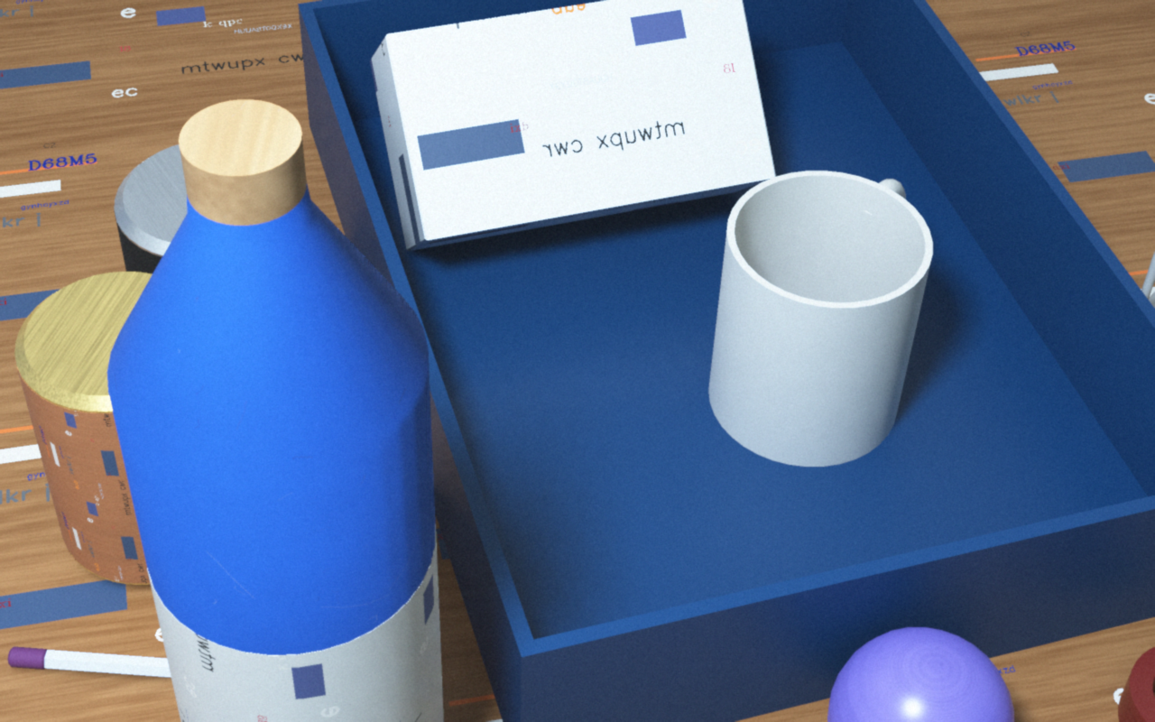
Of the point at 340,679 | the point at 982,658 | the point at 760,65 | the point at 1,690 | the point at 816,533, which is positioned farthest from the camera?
the point at 760,65

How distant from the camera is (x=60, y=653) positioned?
712 millimetres

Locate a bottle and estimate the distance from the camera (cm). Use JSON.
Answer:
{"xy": [280, 448], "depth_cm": 47.9}

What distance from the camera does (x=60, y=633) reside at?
728mm

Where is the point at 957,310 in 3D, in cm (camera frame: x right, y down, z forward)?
(17.8, -2.4, 86.7)

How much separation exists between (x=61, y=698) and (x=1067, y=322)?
0.46 m

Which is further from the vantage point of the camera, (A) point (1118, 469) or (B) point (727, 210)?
(B) point (727, 210)

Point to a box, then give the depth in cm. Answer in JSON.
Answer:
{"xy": [568, 115], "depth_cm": 84.0}

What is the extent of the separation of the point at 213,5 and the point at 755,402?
0.43 meters

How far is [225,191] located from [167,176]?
317 millimetres

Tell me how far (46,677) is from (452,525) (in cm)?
16.6

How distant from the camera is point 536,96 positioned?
83.7 cm

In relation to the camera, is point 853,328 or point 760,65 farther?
point 760,65

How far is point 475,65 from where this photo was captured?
2.725 ft

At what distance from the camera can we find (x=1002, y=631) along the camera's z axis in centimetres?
72.0

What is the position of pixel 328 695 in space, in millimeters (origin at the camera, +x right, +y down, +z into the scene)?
(-75, 100, 555)

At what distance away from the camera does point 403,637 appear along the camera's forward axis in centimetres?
56.0

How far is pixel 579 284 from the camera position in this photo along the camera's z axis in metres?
0.87

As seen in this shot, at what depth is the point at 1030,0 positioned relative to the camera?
1.05 meters
